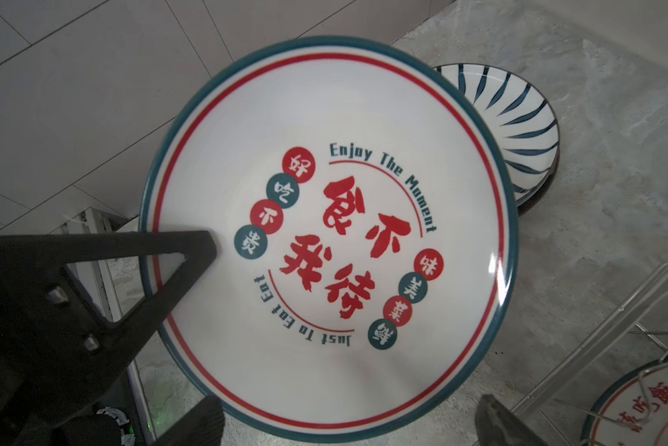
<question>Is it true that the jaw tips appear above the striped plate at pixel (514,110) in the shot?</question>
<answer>No.</answer>
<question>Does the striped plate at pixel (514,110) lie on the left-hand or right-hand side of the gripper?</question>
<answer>Right.</answer>
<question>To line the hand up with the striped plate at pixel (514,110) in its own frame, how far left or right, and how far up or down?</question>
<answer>Right 19.5 cm and up 8.6 cm.</answer>
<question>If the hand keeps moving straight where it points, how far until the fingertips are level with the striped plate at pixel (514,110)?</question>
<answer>Approx. 28.6 cm.</answer>
